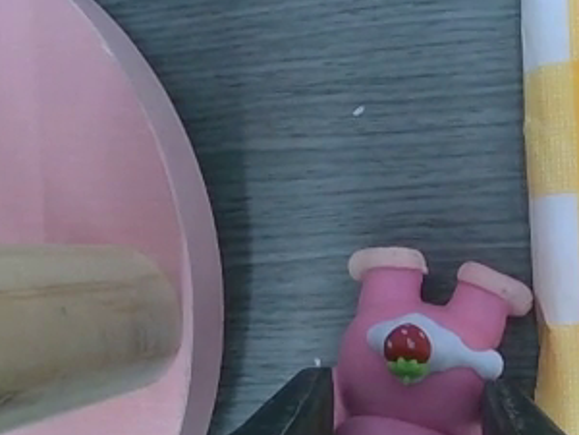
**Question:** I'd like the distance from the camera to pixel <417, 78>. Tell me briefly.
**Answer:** Pixel <417, 78> sits about 16.7cm away.

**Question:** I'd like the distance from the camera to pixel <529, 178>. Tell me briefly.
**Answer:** Pixel <529, 178> sits about 15.3cm away.

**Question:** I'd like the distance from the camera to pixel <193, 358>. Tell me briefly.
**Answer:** Pixel <193, 358> sits about 15.3cm away.

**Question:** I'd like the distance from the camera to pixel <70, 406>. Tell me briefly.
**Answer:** Pixel <70, 406> sits about 12.5cm away.

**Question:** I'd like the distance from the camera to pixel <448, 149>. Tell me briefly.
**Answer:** Pixel <448, 149> sits about 16.5cm away.

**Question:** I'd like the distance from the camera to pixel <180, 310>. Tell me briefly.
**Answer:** Pixel <180, 310> sits about 15.2cm away.

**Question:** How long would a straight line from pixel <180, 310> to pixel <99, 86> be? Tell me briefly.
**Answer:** Straight line: 4.7cm.

